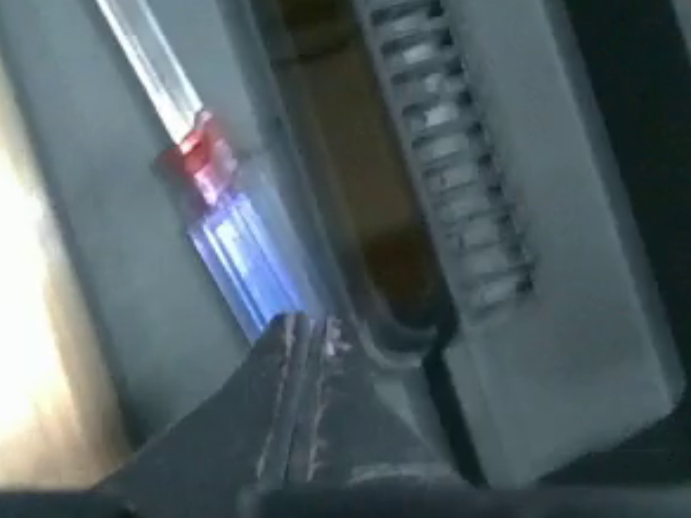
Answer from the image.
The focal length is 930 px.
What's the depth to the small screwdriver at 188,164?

Roughly 0.237 m from the viewpoint.

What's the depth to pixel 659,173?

Roughly 0.290 m from the viewpoint.

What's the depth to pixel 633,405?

Roughly 0.303 m from the viewpoint.

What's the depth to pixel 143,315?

Roughly 0.235 m from the viewpoint.

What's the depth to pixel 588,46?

Roughly 0.295 m from the viewpoint.

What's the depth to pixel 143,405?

Roughly 0.232 m from the viewpoint.

